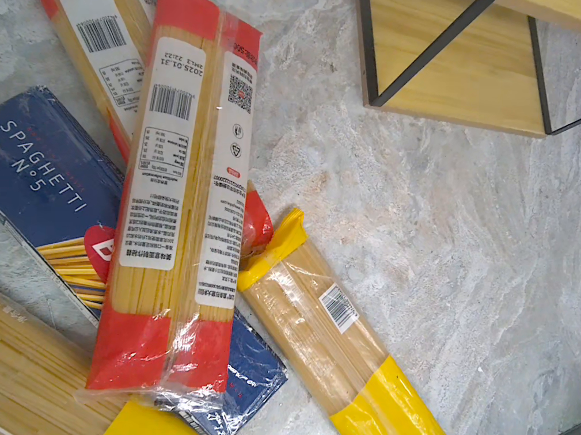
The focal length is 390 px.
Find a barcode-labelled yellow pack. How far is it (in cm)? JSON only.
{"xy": [353, 371], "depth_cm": 34.4}
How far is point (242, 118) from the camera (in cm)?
31.2
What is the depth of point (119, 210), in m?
0.265
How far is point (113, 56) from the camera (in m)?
0.290
